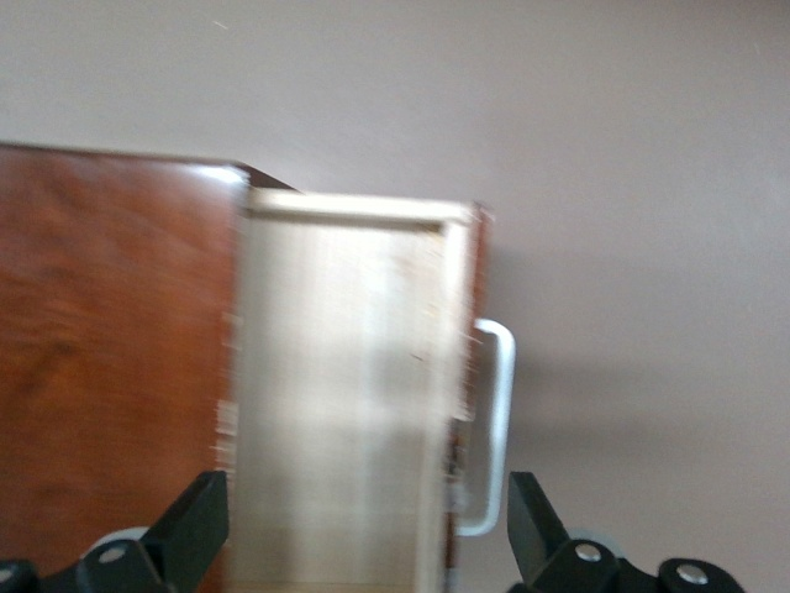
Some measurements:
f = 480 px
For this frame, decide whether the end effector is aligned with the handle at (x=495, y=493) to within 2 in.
no
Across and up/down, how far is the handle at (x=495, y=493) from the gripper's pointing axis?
right by 3.4 in, then down by 4.3 in
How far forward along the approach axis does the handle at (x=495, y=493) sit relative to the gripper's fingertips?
8.1 in
